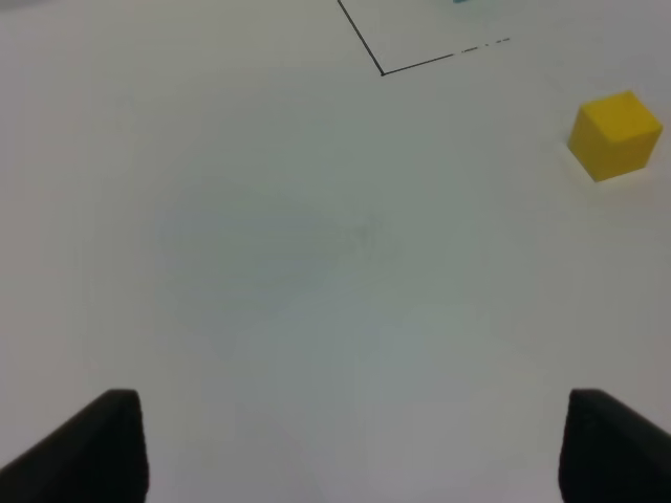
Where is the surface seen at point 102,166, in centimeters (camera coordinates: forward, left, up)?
(45.5, 17.0, 6.4)

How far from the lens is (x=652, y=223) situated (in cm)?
41.3

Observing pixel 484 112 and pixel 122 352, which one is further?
pixel 484 112

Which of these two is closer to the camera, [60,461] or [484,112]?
[60,461]

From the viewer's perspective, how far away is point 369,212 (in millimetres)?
423

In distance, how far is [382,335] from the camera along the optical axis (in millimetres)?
368

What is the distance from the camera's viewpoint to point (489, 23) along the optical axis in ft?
1.77

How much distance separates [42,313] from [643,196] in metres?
0.39

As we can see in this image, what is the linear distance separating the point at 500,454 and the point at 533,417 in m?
0.23

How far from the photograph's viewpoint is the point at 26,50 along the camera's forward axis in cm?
53.4

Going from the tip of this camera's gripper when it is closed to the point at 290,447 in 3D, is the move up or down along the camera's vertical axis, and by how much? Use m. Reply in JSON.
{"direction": "down", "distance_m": 0.070}

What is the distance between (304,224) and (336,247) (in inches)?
1.12

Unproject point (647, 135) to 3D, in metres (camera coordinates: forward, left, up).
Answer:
(0.416, -0.198, 0.078)

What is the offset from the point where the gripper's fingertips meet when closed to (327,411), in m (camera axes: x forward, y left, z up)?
(0.218, 0.011, -0.054)

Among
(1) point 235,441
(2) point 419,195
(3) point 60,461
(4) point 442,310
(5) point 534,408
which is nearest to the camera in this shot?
(3) point 60,461

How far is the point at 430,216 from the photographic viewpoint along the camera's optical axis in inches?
16.51

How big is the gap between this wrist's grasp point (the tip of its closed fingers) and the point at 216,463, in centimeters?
22.6

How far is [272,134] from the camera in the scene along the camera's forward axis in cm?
46.9

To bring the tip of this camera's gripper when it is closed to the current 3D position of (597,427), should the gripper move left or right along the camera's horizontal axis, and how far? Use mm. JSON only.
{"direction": "right", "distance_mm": 36}

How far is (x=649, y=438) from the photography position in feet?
0.31

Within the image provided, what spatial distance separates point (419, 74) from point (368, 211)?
14.5 centimetres

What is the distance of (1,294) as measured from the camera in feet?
1.29

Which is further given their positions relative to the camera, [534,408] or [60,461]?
[534,408]

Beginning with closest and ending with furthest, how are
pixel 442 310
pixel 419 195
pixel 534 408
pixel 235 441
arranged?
pixel 534 408
pixel 235 441
pixel 442 310
pixel 419 195

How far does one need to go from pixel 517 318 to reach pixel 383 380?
0.291 ft

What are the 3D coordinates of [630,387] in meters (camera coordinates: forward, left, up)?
(0.346, -0.156, -0.071)

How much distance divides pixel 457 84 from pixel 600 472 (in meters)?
0.44
